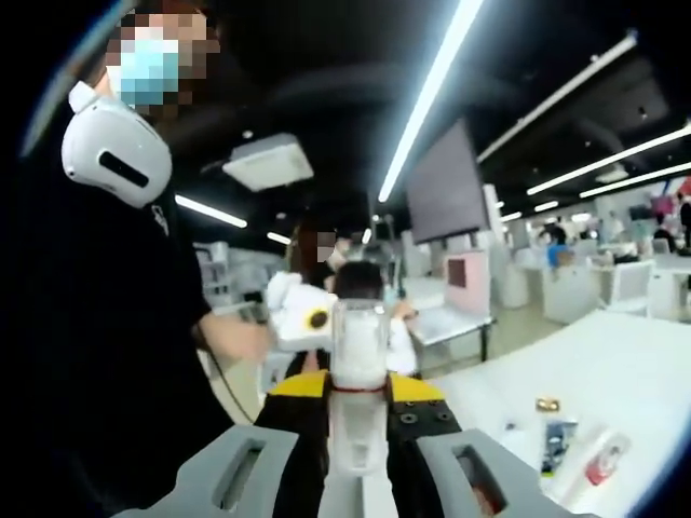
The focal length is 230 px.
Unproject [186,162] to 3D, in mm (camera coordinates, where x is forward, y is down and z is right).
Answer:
(2205, -1481, -2382)

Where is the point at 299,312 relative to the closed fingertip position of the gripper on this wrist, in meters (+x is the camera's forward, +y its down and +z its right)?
(0.093, -0.013, -0.071)

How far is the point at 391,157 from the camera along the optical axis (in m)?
3.271

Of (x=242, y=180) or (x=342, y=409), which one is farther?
(x=242, y=180)

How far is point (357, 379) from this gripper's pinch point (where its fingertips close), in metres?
0.029

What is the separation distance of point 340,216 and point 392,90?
12.012 feet

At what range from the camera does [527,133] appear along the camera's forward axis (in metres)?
2.304

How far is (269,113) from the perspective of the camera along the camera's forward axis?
76.12 inches

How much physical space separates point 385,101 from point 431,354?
2.777 metres

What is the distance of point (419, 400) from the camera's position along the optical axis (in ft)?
0.268

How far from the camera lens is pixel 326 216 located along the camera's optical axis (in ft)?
17.370

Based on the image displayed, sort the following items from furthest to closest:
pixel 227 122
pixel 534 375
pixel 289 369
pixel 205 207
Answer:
1. pixel 205 207
2. pixel 227 122
3. pixel 534 375
4. pixel 289 369

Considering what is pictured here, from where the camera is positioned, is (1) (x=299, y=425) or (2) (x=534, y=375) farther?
(2) (x=534, y=375)

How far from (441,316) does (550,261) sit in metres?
2.626

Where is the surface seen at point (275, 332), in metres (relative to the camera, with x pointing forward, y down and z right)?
(0.221, 0.065, -0.087)

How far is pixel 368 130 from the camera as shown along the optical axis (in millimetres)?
2565

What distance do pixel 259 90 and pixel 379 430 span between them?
2.547 m

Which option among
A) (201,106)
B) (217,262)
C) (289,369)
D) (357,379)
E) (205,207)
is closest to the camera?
(357,379)

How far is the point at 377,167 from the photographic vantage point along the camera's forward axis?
3567mm

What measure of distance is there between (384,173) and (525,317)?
332.5 centimetres

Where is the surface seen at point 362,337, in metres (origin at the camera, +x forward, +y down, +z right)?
(0.105, 0.032, 0.001)

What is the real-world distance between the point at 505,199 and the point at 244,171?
5492 mm

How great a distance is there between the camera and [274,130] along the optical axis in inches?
88.23

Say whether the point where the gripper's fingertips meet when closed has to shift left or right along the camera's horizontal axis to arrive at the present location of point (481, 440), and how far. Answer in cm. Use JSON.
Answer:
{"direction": "right", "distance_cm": 2.6}

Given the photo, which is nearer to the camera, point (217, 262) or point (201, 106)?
point (201, 106)

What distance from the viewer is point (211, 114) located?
5.310 feet

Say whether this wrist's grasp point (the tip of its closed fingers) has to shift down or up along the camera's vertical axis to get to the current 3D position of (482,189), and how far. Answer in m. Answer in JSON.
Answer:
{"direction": "up", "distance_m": 0.278}
